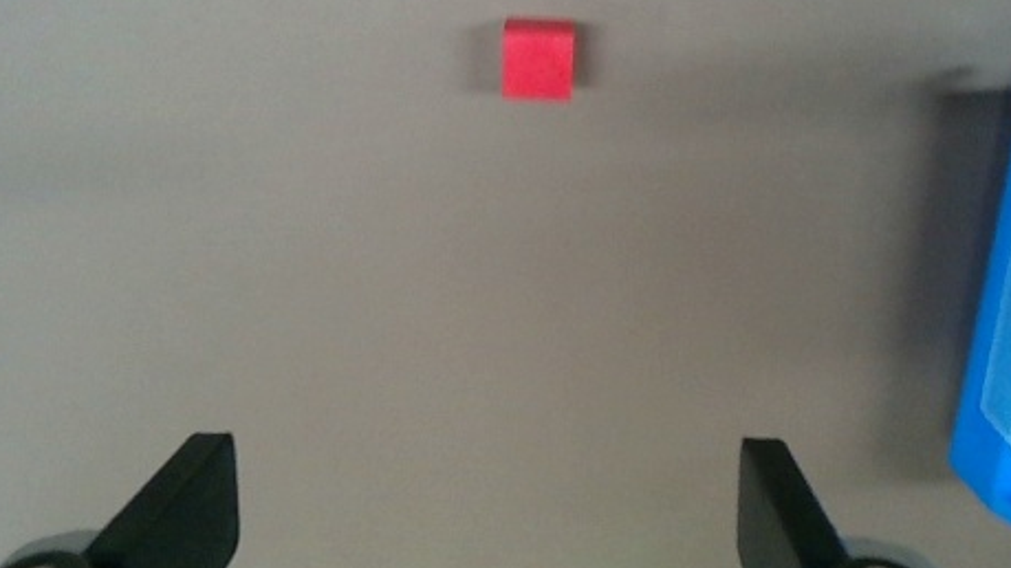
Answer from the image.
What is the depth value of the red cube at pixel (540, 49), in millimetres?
That's 417 millimetres.

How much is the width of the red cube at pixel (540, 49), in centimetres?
Somewhere near 3 centimetres.

